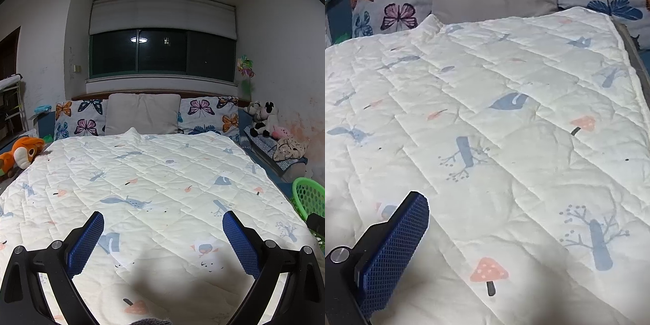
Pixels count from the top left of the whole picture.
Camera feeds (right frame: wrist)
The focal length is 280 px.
Question: What's the camera depth reading for the spot at (x=604, y=98)?
A: 46.6 cm B: 31.3 cm C: 69.4 cm D: 103.3 cm
Answer: B

Question: At what distance from the camera does the spot at (x=505, y=131) appear?
A: 31.0 cm B: 15.2 cm C: 63.3 cm
Answer: A

Question: Camera-to-spot at (x=342, y=164) range?
A: 313.6 cm B: 147.7 cm C: 69.6 cm D: 32.8 cm
Answer: D

Question: From where this photo was taken, how far away is the spot at (x=501, y=83)?
A: 53.4 cm B: 27.0 cm C: 38.0 cm
Answer: C

Question: How far off is the spot at (x=545, y=324) from whoever took this picture?
A: 35.0 cm B: 16.7 cm C: 73.1 cm
Answer: B

Question: Estimate depth: the spot at (x=549, y=140).
A: 28.5 cm B: 50.1 cm
Answer: A

